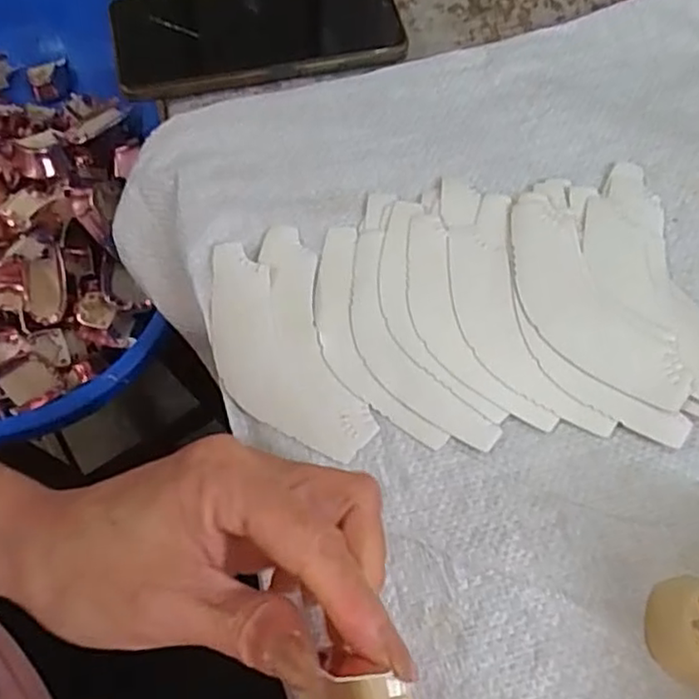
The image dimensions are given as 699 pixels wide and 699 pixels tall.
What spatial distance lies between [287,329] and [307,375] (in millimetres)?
24

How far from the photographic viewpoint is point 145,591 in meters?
0.186

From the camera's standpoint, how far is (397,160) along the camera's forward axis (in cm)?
35.0

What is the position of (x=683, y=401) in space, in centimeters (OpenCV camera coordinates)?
(14.4, 2.3, 28.5)

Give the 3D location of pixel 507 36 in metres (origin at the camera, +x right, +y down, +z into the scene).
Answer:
(0.094, -0.186, 0.396)

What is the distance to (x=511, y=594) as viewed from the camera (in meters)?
0.260

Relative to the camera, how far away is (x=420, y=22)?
0.404m

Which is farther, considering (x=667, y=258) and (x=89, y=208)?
(x=89, y=208)

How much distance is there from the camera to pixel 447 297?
31.1 centimetres

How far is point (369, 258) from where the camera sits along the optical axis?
324mm

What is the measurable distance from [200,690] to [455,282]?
0.270m

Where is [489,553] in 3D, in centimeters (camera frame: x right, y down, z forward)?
(5.6, 8.2, 26.6)

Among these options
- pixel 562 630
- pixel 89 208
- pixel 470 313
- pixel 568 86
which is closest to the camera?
pixel 562 630

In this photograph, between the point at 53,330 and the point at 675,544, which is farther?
the point at 53,330

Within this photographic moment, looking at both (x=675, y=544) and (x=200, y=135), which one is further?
(x=200, y=135)

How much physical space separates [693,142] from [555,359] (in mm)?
160

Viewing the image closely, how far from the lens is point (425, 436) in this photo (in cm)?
28.8

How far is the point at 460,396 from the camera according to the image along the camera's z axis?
294 millimetres

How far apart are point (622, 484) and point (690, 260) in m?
0.123

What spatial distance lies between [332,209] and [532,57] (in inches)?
6.17

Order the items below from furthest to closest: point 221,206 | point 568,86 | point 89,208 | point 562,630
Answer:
point 89,208, point 568,86, point 221,206, point 562,630

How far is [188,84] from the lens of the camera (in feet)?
1.194

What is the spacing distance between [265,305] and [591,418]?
15.5 cm
